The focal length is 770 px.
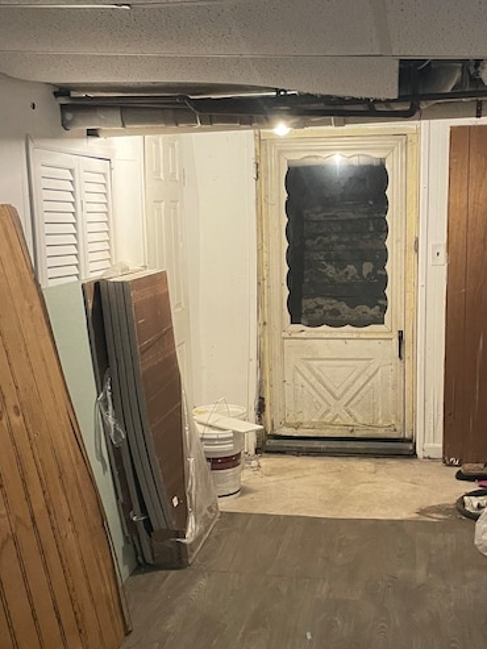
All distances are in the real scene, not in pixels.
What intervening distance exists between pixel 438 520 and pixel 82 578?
2009 mm

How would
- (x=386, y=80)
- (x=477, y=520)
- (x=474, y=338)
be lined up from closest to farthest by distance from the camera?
(x=386, y=80) < (x=477, y=520) < (x=474, y=338)

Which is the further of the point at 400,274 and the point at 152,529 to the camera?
the point at 400,274

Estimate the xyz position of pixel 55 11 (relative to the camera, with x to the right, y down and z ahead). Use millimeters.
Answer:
(-428, -718, 1868)

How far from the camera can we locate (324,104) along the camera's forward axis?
3195mm

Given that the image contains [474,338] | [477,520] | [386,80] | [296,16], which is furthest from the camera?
[474,338]

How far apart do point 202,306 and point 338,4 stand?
11.7 feet

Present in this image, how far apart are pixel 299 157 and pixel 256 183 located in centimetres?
33

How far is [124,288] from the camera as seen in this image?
3333mm

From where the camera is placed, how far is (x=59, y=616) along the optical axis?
2441 mm

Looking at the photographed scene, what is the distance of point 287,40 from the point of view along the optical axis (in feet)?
6.87

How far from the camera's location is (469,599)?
3.04 metres

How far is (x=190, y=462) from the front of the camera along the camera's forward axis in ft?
12.5

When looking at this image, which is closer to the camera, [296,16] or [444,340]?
[296,16]

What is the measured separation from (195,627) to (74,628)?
0.59 m

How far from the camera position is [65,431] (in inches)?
109

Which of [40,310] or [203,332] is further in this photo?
[203,332]

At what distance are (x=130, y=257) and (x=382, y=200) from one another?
1.78 meters

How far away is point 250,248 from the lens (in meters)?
5.09

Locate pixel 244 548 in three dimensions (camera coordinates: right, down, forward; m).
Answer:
(0.00, 1.06, 3.62)

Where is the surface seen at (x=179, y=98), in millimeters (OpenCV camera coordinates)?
(-251, -902, 3184)

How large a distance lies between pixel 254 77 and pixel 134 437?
5.13 ft

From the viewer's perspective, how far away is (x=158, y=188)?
446cm
